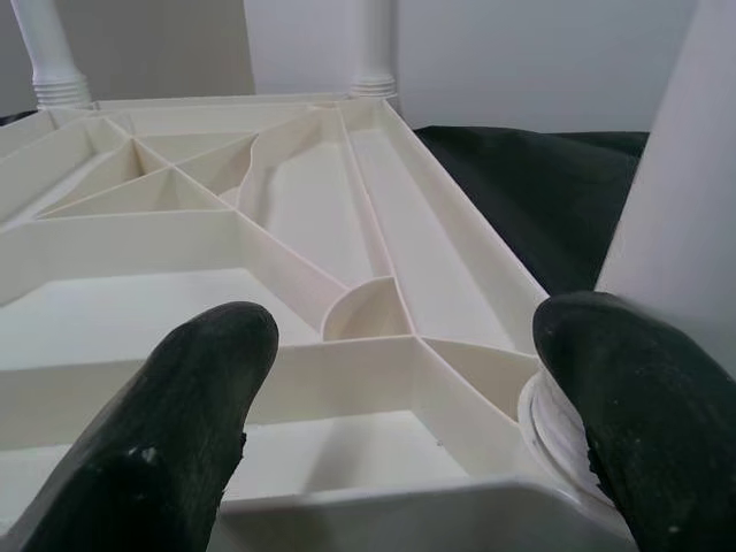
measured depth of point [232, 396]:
7.6 cm
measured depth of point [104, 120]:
38.1 cm
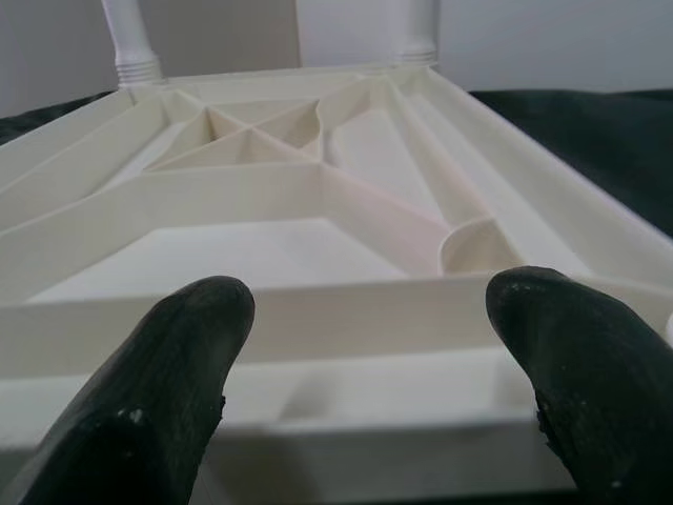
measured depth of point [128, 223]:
21.7 cm
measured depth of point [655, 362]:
6.2 cm
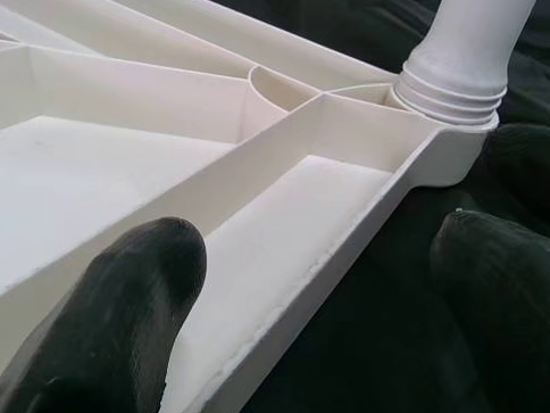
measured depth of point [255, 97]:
19.9 cm
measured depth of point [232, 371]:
9.8 cm
